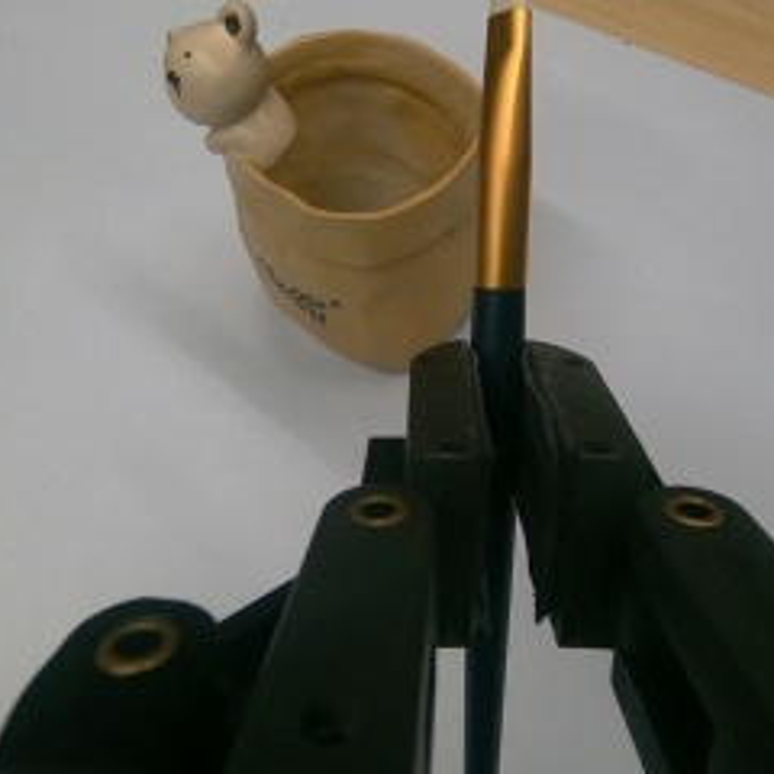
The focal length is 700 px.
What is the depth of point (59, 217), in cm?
28.6
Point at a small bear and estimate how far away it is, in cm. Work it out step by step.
Position in the image: (220, 88)
Endpoints: (179, 111), (269, 76)
Size in the image = sqrt((269 - 179)^2 + (111 - 76)^2) = 97 px
Physical size ≈ 2.4 cm
Depth = focal length * physical size / size in the image = 700 * 2.4 / 97 = 17.3 cm
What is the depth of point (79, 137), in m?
0.309
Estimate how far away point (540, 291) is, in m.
0.252
